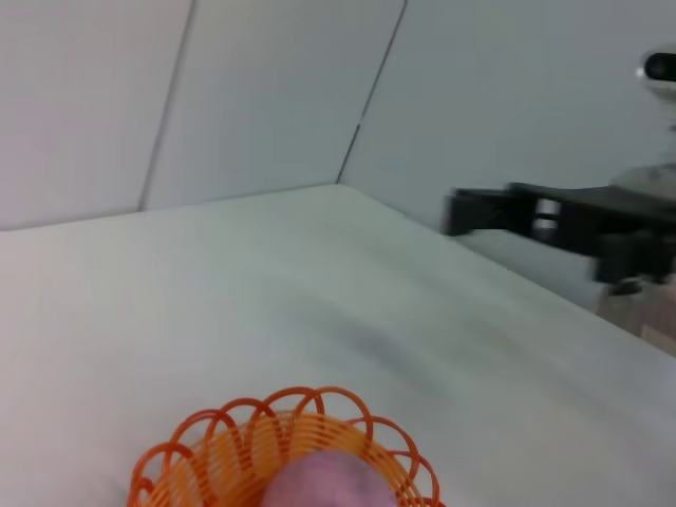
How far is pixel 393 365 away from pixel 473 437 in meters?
0.086

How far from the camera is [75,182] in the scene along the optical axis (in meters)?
0.531

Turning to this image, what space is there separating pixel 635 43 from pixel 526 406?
462 mm

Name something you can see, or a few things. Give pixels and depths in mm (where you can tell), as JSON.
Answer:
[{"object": "peach", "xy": [322, 483]}, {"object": "basket", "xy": [217, 457], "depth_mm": 316}]

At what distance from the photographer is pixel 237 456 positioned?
1.051 ft

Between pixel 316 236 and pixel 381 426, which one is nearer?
pixel 381 426

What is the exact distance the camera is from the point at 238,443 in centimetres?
32.3

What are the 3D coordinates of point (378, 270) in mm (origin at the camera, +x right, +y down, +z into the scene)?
(52, 16, 696)

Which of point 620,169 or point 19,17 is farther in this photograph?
point 620,169

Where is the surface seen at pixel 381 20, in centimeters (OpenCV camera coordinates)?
(6.5, -30.1, 82.4)

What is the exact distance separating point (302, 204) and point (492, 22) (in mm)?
331

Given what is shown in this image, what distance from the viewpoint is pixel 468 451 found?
45.1cm

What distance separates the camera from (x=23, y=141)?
0.472m

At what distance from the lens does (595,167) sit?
79.1cm

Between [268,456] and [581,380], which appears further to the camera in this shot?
[581,380]

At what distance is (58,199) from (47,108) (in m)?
0.081

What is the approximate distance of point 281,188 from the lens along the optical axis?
0.818m

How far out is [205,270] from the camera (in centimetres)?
55.6
